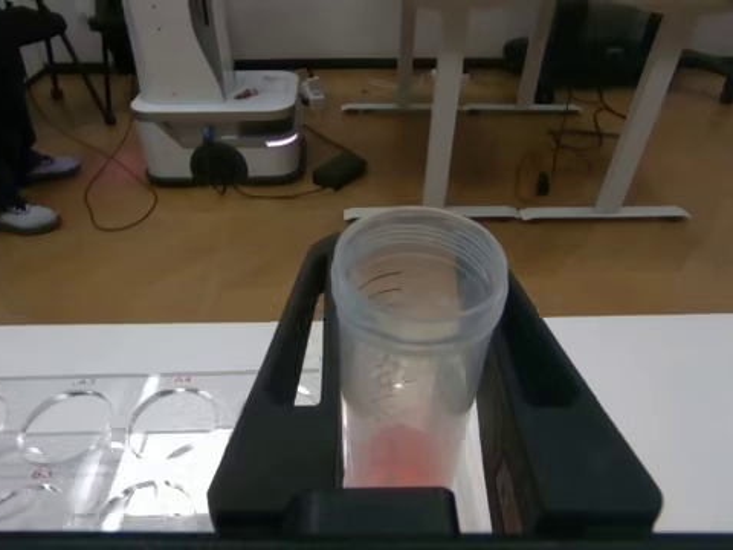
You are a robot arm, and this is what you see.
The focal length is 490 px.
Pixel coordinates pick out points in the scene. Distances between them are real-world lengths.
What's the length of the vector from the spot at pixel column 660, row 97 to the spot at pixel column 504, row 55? 1.66 m
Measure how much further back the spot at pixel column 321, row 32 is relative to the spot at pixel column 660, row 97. 1.40 m
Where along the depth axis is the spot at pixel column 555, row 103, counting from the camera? 2.54 m
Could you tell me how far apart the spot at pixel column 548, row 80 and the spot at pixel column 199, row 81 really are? 1.73 m
